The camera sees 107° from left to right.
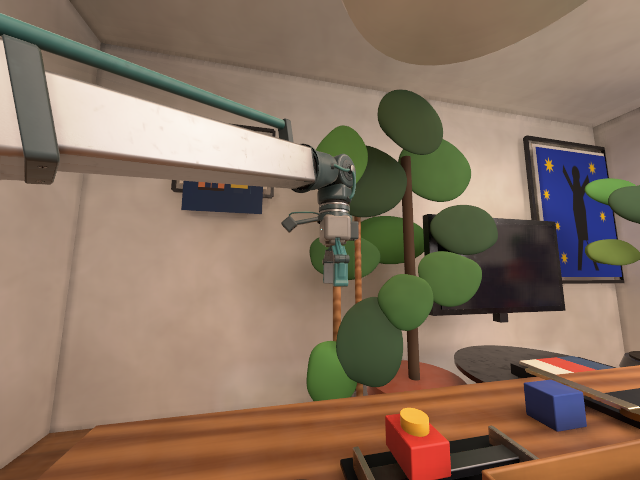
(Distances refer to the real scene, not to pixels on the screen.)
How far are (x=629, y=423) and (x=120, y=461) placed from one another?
28.59 inches

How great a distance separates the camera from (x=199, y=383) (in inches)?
65.15

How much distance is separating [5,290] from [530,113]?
4.41m

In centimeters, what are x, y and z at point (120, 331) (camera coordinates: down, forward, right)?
(61.8, 159.4, -134.7)

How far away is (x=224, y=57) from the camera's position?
190.1 centimetres

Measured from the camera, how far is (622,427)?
359 mm

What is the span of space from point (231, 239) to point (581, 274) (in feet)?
11.09

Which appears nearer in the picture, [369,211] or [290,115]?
[369,211]

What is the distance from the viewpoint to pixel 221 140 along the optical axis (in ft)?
0.88

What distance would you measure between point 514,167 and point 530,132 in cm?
50.3

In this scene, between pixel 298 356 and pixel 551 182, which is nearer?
pixel 298 356

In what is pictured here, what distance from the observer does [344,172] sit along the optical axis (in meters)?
0.46

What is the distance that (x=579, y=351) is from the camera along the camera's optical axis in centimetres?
237.6

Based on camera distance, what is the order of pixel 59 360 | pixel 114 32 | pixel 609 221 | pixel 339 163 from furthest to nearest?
pixel 609 221 → pixel 114 32 → pixel 59 360 → pixel 339 163

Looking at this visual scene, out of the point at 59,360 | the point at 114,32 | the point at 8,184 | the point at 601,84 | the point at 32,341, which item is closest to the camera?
the point at 8,184

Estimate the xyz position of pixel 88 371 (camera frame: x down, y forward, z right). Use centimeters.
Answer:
(85.4, 153.3, -150.3)

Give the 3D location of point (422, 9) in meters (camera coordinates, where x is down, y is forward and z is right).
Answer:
(-0.843, 0.864, 0.375)

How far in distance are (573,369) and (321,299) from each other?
1.41 meters

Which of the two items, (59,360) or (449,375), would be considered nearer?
(449,375)

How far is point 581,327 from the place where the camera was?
241.8cm

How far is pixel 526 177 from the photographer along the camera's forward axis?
250.1 cm

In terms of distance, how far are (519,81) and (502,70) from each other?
0.884ft

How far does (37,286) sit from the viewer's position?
1.35 metres
